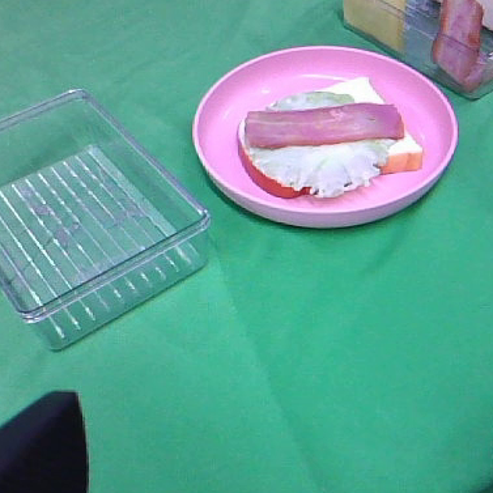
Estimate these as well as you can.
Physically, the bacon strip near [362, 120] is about thirteen centimetres in length.
